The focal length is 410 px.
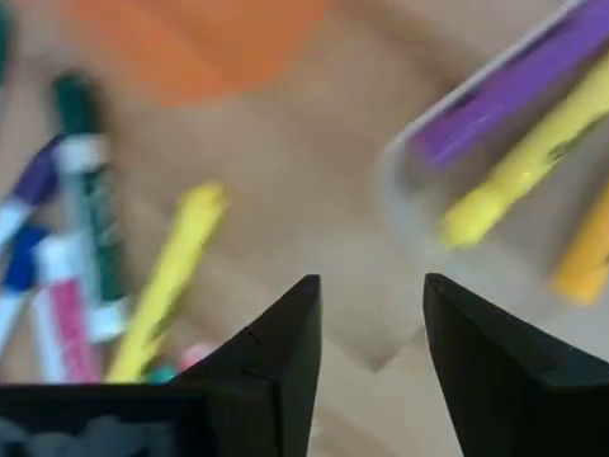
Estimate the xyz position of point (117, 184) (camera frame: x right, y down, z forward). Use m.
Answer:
(-0.089, -0.021, 0.206)

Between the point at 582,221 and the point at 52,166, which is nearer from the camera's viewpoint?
the point at 582,221

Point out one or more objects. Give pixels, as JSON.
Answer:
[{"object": "clear bin", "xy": [534, 165]}]

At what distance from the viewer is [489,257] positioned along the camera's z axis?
18.5cm

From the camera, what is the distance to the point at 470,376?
0.078 m

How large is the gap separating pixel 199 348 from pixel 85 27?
0.160 meters

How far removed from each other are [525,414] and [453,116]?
0.413 feet

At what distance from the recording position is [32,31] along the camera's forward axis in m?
0.195

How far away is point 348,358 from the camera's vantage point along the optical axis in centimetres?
20.9

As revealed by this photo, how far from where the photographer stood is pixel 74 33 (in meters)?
0.192

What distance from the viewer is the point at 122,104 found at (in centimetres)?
19.6

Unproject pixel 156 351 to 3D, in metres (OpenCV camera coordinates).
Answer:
(-0.073, 0.061, 0.214)

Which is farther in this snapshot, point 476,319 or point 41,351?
point 41,351

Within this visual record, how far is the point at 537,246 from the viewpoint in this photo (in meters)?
0.181

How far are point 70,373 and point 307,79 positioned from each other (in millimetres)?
187

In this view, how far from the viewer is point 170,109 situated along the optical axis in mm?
193

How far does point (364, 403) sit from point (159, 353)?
111mm
